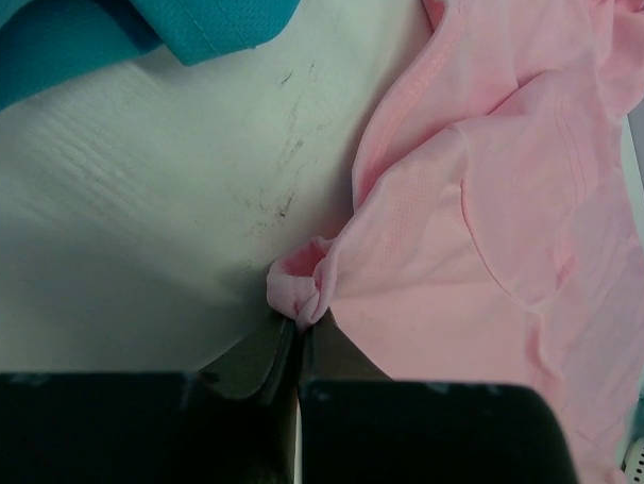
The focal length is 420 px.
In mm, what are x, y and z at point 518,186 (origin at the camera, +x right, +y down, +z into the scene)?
(110, -31, 234)

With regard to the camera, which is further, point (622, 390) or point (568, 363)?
point (622, 390)

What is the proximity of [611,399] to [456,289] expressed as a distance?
1.254 feet

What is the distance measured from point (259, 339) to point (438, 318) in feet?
0.43

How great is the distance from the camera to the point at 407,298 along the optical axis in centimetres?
18.7

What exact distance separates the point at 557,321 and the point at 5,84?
0.35 metres

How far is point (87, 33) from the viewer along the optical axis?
9.0 centimetres

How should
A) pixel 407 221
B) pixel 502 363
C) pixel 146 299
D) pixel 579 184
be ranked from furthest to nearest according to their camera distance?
1. pixel 579 184
2. pixel 502 363
3. pixel 407 221
4. pixel 146 299

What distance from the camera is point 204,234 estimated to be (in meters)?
0.13

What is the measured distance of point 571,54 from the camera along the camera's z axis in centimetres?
25.5

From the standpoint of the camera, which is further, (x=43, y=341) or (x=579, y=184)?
(x=579, y=184)

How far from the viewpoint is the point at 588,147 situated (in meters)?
0.29

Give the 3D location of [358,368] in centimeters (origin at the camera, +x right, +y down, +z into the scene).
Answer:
(0.7, 2.4, 8.0)

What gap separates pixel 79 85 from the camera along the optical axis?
0.10 metres

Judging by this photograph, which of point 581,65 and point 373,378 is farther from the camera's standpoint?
point 581,65

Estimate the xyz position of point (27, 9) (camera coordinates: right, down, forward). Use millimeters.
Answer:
(-54, -43, 77)

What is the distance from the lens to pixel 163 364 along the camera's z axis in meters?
0.12

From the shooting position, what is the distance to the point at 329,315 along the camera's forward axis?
0.12 m

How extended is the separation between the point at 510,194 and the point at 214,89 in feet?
0.57

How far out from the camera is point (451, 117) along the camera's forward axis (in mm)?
190

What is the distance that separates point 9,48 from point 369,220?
0.366 ft

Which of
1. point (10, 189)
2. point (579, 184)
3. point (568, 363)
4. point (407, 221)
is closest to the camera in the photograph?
point (10, 189)

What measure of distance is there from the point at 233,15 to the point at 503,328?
0.749 ft
